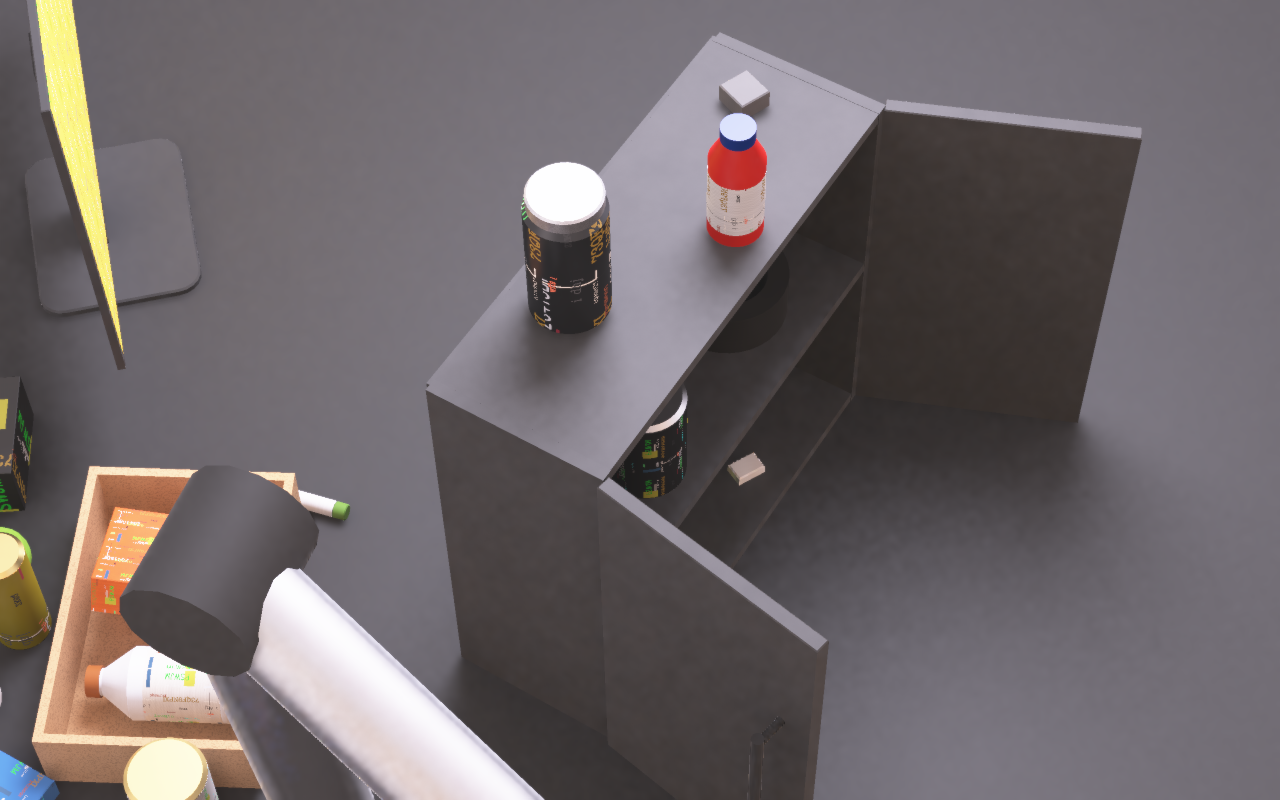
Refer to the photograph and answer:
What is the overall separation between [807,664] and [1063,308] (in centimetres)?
62.2

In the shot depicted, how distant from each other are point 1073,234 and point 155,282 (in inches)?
38.25

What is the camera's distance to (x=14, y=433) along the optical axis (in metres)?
2.479

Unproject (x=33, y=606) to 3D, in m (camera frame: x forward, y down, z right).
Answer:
(2.368, 0.194, -0.569)

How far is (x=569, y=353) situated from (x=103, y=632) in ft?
2.068

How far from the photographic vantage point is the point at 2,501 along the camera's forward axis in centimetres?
249.0

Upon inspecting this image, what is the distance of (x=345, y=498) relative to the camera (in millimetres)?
2511

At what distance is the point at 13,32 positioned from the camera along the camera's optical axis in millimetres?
2889

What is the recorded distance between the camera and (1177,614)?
242.3 centimetres

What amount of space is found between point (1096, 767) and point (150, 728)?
2.887 ft

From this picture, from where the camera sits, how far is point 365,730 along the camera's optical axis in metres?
1.768

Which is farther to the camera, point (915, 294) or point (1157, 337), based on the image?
point (1157, 337)

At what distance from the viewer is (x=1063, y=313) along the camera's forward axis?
2414mm

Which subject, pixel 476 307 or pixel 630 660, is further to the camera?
pixel 476 307

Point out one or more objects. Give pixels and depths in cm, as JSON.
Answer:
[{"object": "monitor", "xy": [127, 193], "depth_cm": 273.3}, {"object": "bottle", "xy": [736, 183], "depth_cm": 207.0}]

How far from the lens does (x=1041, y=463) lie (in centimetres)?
252.7

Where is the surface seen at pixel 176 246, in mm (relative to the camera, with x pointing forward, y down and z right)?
(2689, -164, -494)

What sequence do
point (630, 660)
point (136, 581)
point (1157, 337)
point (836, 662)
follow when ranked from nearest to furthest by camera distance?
point (136, 581)
point (630, 660)
point (836, 662)
point (1157, 337)
